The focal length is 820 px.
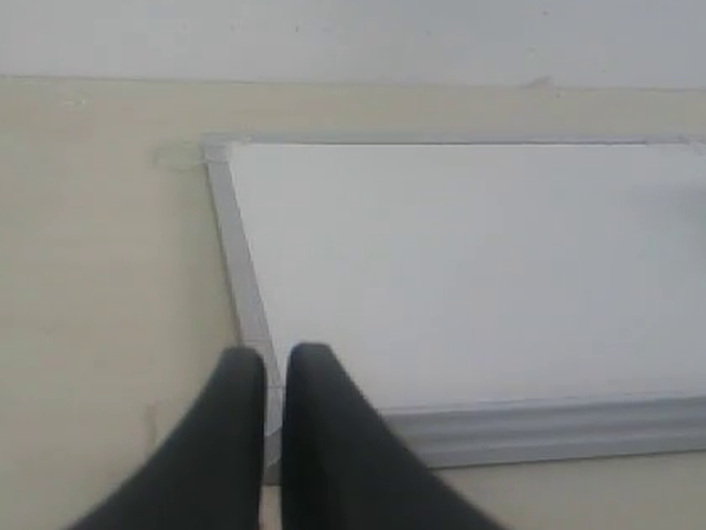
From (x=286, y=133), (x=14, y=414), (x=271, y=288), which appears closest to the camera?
(x=14, y=414)

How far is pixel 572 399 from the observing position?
40.8 cm

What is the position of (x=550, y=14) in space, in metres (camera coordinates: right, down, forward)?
(0.161, -0.205, 0.688)

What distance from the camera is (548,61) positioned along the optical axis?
0.71 metres

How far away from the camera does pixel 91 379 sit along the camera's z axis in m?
0.38

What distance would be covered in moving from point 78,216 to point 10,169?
7.3 centimetres

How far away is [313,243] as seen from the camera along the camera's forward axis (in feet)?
1.59

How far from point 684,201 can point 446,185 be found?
16.4 cm

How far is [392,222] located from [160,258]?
14.7 centimetres

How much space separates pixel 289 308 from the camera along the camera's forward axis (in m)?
0.43

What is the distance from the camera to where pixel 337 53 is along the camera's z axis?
665 mm

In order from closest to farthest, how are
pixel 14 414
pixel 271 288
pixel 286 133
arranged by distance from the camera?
pixel 14 414
pixel 271 288
pixel 286 133

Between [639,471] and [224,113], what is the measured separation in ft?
1.25

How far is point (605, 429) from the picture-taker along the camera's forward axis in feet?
1.29

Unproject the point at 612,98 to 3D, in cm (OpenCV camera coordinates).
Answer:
(22.2, -14.4, 73.2)

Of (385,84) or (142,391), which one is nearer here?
(142,391)

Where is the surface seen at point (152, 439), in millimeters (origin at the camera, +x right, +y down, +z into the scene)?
(-85, 74, 350)

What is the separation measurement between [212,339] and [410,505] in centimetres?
33.8

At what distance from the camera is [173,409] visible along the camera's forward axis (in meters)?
0.37

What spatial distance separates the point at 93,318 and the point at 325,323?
0.12 metres

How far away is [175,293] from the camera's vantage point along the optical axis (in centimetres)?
43.5

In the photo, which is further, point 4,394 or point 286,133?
point 286,133

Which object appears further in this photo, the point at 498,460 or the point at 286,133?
the point at 286,133
